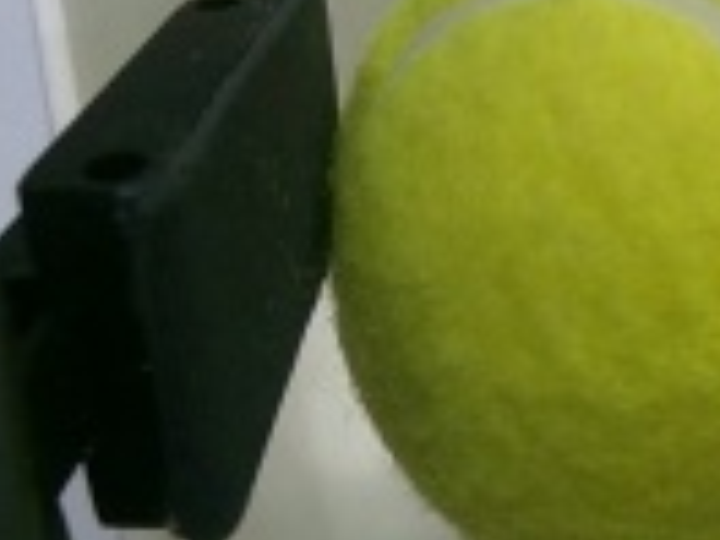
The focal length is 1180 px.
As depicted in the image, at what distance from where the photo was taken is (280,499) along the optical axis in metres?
0.210

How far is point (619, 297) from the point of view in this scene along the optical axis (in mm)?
83

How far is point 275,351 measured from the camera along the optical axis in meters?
0.099

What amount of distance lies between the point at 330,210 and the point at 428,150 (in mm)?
18

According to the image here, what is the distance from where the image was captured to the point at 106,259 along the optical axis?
0.260 feet

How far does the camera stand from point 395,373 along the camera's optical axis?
0.101 meters

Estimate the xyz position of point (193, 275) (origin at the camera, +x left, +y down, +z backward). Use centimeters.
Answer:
(1.0, 0.0, -8.2)

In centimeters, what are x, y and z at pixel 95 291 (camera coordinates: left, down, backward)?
(1.6, 0.1, -8.1)

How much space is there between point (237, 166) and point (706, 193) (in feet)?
0.110

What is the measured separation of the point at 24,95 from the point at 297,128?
16.1 cm

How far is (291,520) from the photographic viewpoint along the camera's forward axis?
0.681 feet

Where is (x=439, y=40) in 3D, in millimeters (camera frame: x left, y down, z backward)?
(-6, -18, -94)

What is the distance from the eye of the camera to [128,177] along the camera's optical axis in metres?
0.083

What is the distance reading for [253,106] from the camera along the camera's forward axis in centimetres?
9.1

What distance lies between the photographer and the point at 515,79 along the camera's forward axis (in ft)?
0.288
